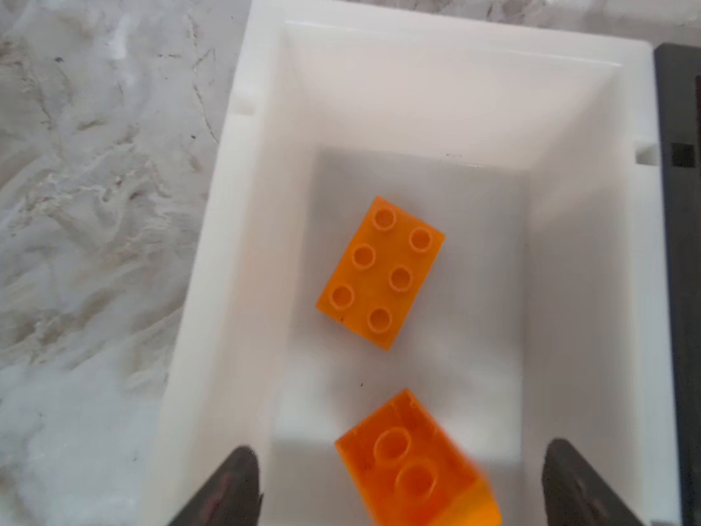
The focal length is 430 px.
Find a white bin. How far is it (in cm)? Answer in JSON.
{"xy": [494, 125], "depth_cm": 16.3}
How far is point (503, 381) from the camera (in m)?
0.177
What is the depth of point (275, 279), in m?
0.149
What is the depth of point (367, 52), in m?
0.131
